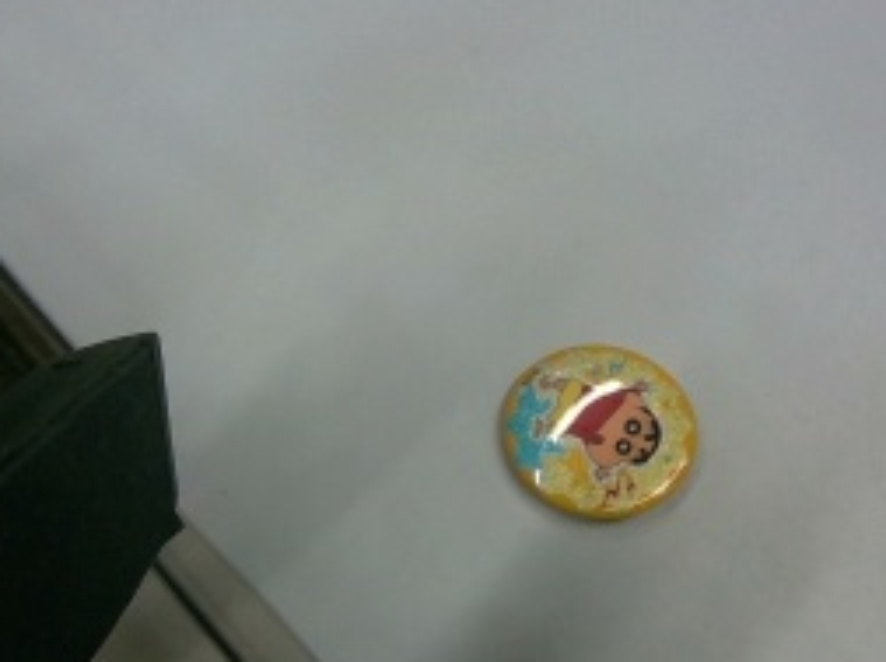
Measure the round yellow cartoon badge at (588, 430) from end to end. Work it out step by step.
True size ≈ 4.4 cm
Endpoints: (502, 430), (695, 430)
Size in the image = 695 - 502 = 193 px
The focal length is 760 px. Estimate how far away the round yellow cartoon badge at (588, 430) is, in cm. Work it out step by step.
Distance from the camera = focal length * true size / size in the image = 760 * 4.4 / 193 = 17.3 cm
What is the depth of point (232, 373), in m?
0.187
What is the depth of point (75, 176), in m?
0.218
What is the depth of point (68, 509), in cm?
6.8
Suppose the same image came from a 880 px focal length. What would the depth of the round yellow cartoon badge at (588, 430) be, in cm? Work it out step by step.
Distance from the camera = focal length * true size / size in the image = 880 * 4.4 / 193 = 20.1 cm
